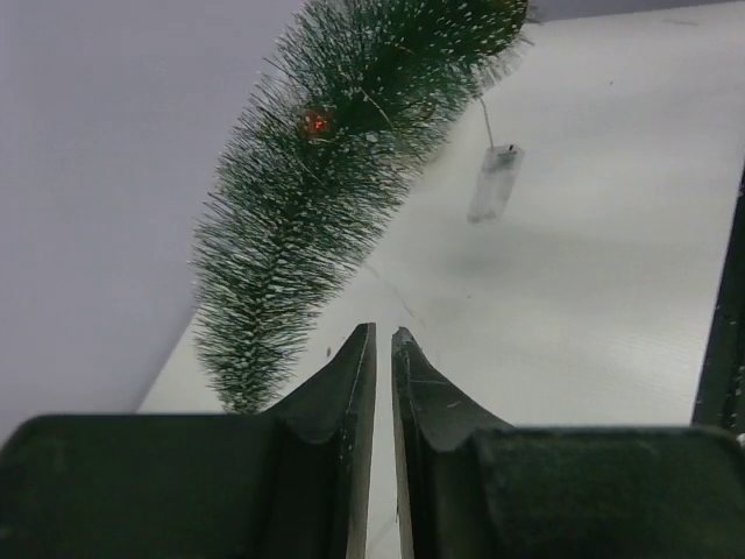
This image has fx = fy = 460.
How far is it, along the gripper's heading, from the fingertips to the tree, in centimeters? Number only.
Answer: 10.8
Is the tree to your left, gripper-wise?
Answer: yes
